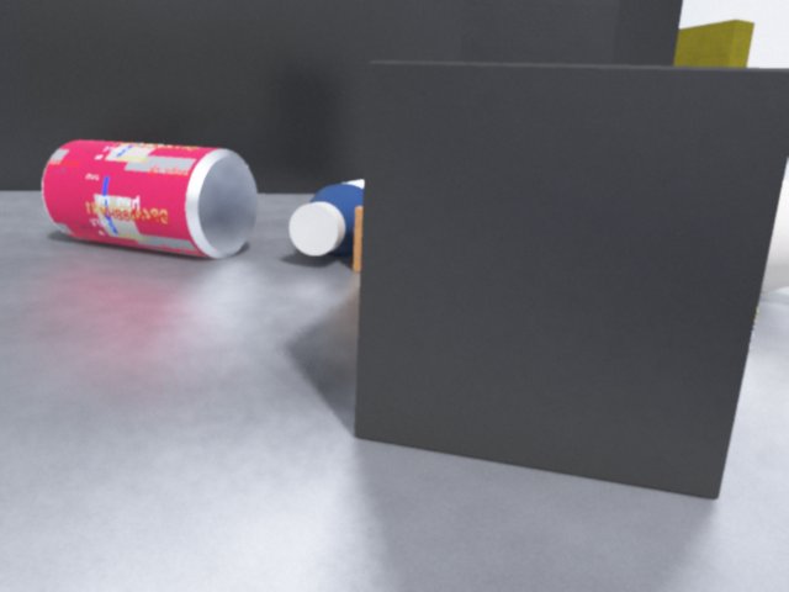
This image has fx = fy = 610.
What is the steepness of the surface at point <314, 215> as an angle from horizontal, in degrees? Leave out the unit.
90
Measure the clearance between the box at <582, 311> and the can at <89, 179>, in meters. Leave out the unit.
0.154
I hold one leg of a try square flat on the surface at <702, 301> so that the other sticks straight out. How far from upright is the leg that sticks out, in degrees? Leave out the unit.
90
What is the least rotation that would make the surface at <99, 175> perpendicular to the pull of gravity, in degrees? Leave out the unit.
65
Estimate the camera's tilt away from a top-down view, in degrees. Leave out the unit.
76
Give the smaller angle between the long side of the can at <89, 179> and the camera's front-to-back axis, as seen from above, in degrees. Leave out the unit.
68
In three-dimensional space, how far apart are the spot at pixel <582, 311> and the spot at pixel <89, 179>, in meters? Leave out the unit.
0.331
